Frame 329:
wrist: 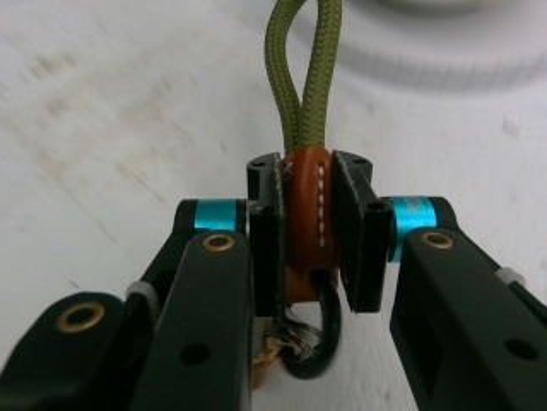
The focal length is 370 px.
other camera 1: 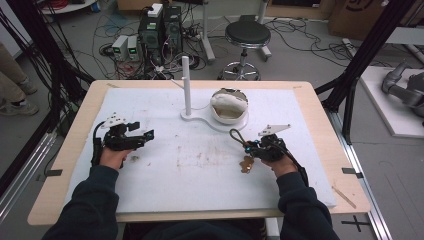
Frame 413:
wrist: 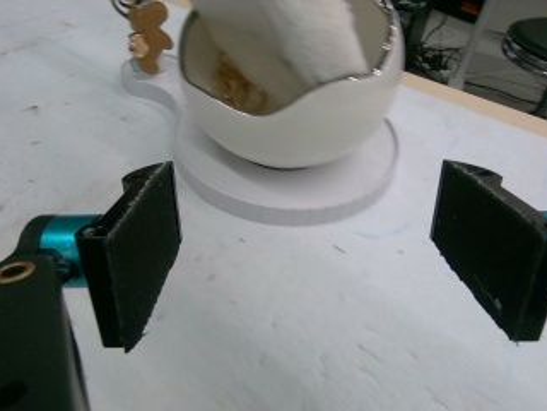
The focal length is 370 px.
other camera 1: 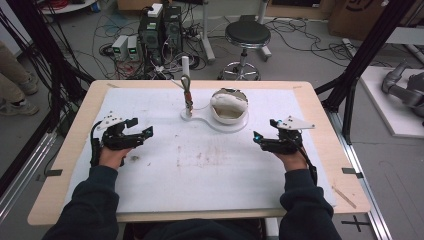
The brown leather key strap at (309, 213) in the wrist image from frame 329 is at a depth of ten centimetres.
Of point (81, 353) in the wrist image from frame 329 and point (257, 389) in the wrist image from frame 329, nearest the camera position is point (81, 353) in the wrist image from frame 329.
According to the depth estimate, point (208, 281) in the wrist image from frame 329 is six centimetres from the camera.
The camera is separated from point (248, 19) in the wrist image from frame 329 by nineteen centimetres.
